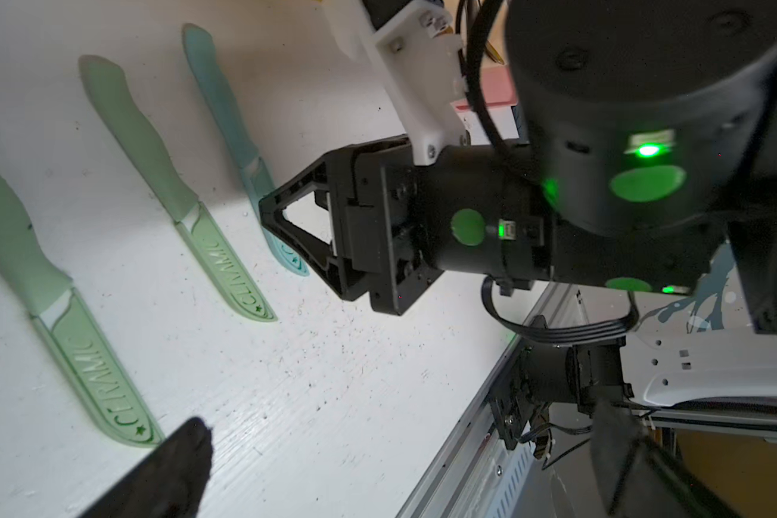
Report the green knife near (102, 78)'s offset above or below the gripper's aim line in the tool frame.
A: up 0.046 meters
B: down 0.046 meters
A
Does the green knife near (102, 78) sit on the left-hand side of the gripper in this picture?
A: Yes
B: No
A
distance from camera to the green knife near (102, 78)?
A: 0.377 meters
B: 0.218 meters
B
